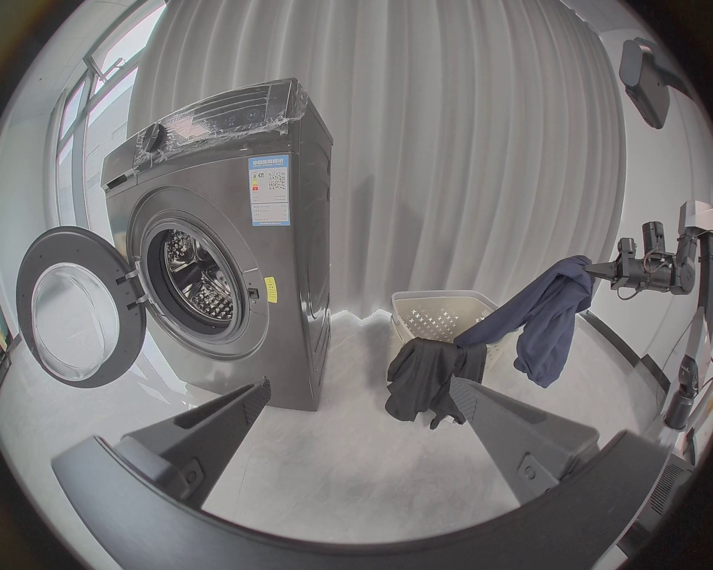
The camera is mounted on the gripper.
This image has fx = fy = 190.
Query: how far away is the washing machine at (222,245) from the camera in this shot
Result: The camera is separated from the washing machine at (222,245) by 31.8 centimetres.
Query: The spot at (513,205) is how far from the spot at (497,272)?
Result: The vector from the spot at (497,272) to the spot at (513,205) has a length of 38.0 centimetres.
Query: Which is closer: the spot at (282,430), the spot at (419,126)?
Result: Between the spot at (282,430) and the spot at (419,126), the one closer to the camera is the spot at (282,430).
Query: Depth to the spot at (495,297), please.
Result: The camera is separated from the spot at (495,297) by 98.7 centimetres.
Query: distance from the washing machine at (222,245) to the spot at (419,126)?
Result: From the washing machine at (222,245) to the spot at (419,126) it is 84.1 centimetres.
